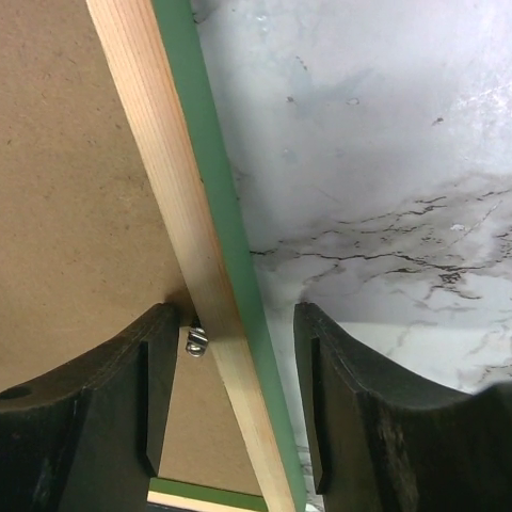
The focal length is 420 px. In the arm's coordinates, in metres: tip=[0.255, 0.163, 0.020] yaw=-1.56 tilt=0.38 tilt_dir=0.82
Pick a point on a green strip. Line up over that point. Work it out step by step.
Green strip: pixel (225, 219)
Spot straight below the gripper: (236, 313)
Gap right in the picture ~ -0.002 m
Gap up in the picture ~ 0.039 m
Picture right, in the arm's axes = (cos(yaw), sin(yaw)) = (cos(-1.56), sin(-1.56)) = (0.011, -1.000)
Picture up, in the arm's axes = (-sin(yaw), cos(yaw)) = (1.000, 0.011)
Move = gap right * picture right + gap up * picture up = -0.002 * (0.011, -1.000) + 0.039 * (1.000, 0.011) = (0.039, 0.002) m
Goal = tip + move = (0.255, 0.163) + (0.039, 0.002) = (0.294, 0.165) m
Length of the move = sqrt(0.039**2 + 0.002**2) = 0.039 m
Lined up already (within 0.02 m)? 0.039 >= 0.02, so no
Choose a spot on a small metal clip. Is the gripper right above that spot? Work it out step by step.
Small metal clip: pixel (194, 346)
Spot straight below the gripper: (236, 313)
Gap right in the picture ~ -0.017 m
Gap up in the picture ~ -0.020 m
Picture right, in the arm's axes = (cos(yaw), sin(yaw)) = (cos(-1.56), sin(-1.56)) = (0.011, -1.000)
Picture up, in the arm's axes = (-sin(yaw), cos(yaw)) = (1.000, 0.011)
Move = gap right * picture right + gap up * picture up = -0.017 * (0.011, -1.000) + (-0.020) * (1.000, 0.011) = (-0.020, 0.017) m
Goal = tip + move = (0.255, 0.163) + (-0.020, 0.017) = (0.235, 0.180) m
Length of the move = sqrt((-0.020)**2 + 0.017**2) = 0.026 m
Lined up (within 0.02 m)? 0.026 >= 0.02, so no
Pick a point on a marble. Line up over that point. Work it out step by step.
Marble: pixel (408, 141)
Spot straight below the gripper: (236, 313)
Gap right in the picture ~ 0.046 m
Gap up in the picture ~ 0.065 m
Picture right, in the arm's axes = (cos(yaw), sin(yaw)) = (cos(-1.56), sin(-1.56)) = (0.011, -1.000)
Picture up, in the arm's axes = (-sin(yaw), cos(yaw)) = (1.000, 0.011)
Move = gap right * picture right + gap up * picture up = 0.046 * (0.011, -1.000) + 0.065 * (1.000, 0.011) = (0.066, -0.045) m
Goal = tip + move = (0.255, 0.163) + (0.066, -0.045) = (0.321, 0.118) m
Length of the move = sqrt(0.066**2 + (-0.045)**2) = 0.080 m
Lined up already (within 0.02 m)? 0.080 >= 0.02, so no
